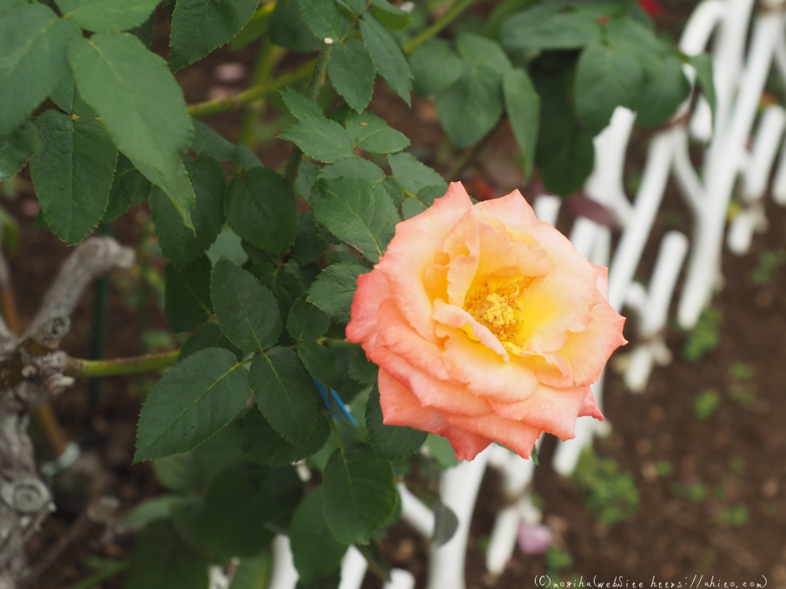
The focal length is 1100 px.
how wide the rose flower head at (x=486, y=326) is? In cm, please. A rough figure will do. 10 centimeters
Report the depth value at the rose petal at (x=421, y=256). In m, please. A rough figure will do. 0.38 meters
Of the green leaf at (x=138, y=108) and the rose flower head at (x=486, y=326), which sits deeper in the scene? the rose flower head
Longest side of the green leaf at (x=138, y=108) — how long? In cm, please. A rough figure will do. 7 centimeters
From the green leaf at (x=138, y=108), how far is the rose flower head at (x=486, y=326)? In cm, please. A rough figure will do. 15 centimeters
